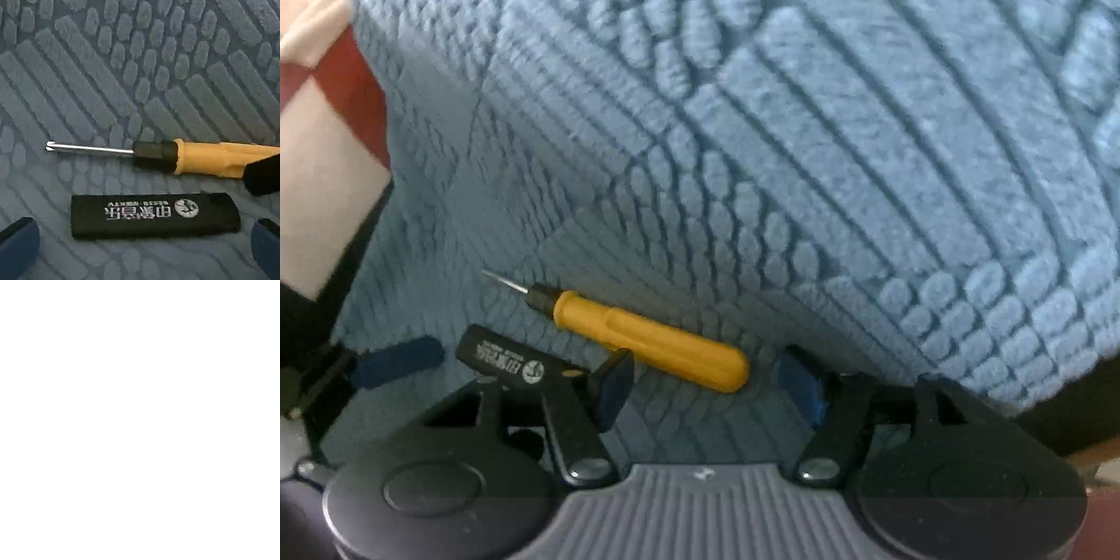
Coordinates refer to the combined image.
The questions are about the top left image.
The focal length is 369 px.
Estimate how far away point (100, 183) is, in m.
0.187
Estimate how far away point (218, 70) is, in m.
0.191
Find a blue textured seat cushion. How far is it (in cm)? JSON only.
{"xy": [147, 1], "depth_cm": 17.2}
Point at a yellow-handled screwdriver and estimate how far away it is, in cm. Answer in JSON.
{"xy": [196, 156], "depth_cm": 19.6}
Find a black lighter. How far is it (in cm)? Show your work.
Position in the image: (154, 218)
Edges: (155, 194), (155, 238)
Size in the image = 238 - 194 = 44 px
Physical size: about 2.2 cm
Depth = focal length * physical size / size in the image = 369 * 2.2 / 44 = 18.5 cm
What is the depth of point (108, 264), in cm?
15.6
